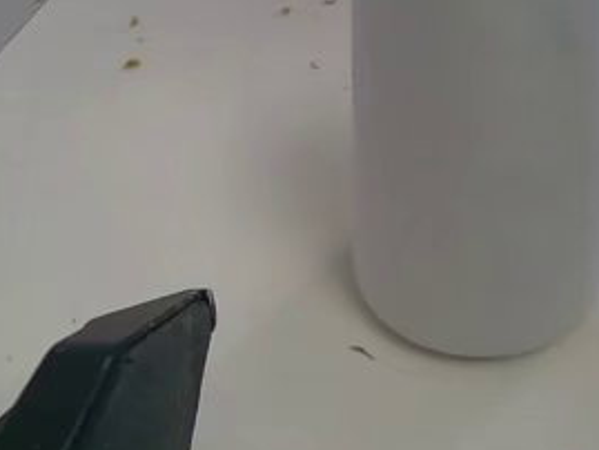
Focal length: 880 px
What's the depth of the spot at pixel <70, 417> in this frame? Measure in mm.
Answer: That's 72 mm.
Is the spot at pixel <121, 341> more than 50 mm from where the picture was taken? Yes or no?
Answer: yes
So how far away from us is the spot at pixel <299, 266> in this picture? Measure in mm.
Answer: I'd say 298 mm.
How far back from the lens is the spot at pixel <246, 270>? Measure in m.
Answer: The spot at pixel <246, 270> sits about 0.301 m away.
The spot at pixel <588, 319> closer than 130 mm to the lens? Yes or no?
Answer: no
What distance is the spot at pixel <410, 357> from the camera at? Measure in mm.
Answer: I'd say 265 mm.
